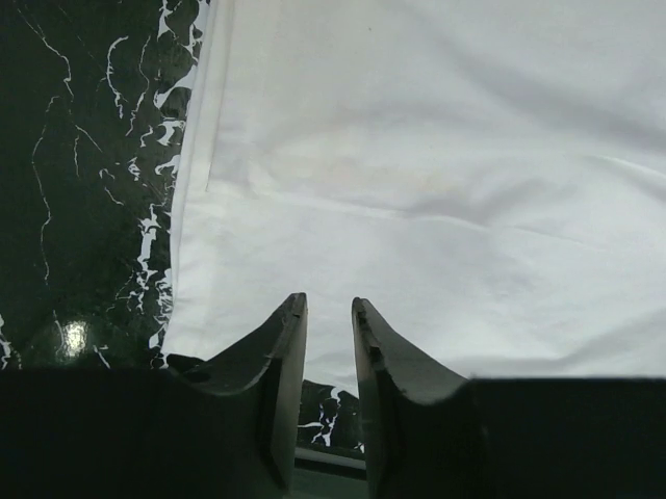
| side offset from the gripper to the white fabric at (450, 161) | right 6.4cm |
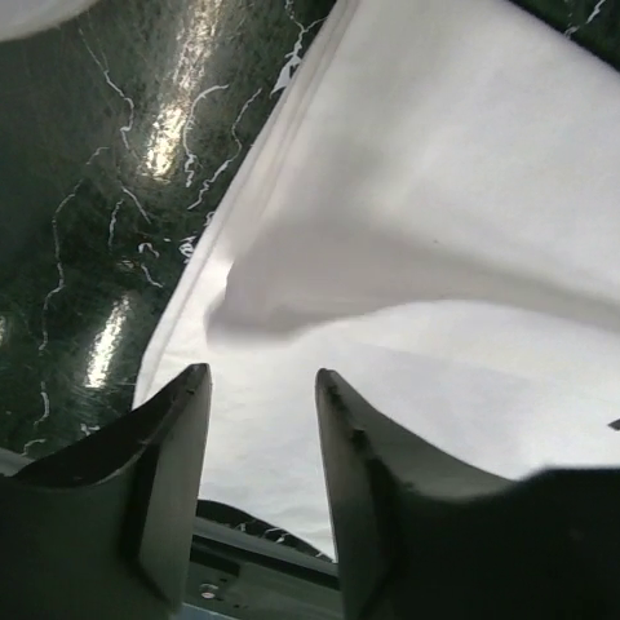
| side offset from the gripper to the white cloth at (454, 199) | right 6.5cm |
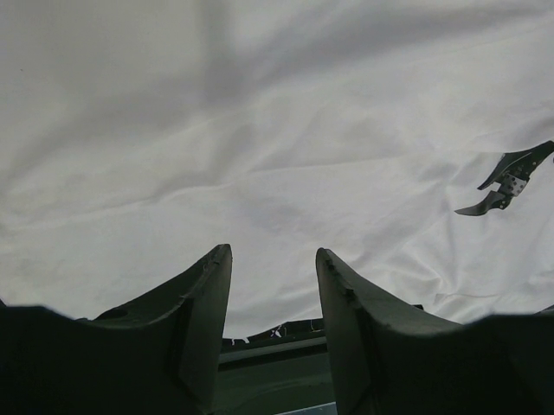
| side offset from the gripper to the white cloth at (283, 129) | right 0.5cm |
